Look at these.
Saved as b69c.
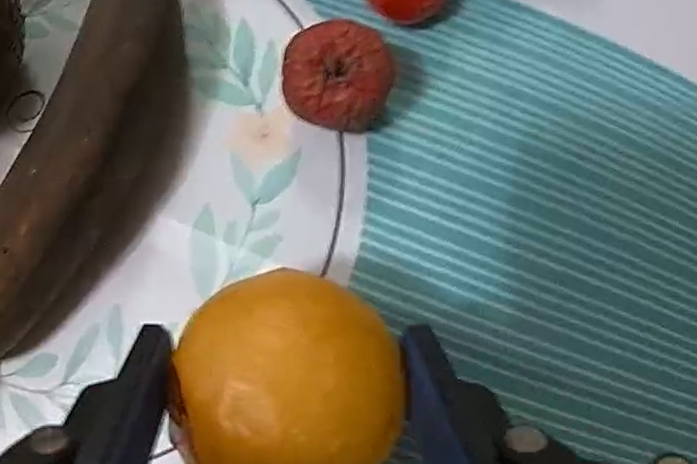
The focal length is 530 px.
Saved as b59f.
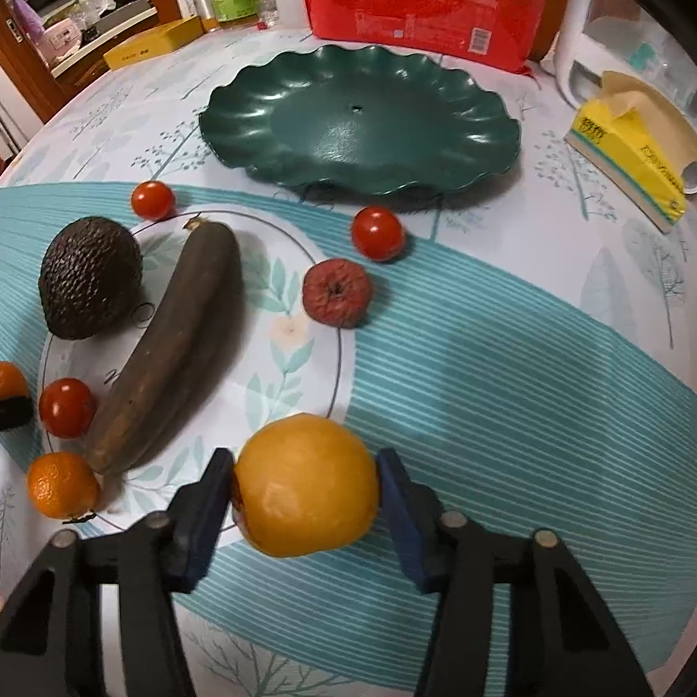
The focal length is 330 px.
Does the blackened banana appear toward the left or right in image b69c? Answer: left
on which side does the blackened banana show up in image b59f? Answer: left
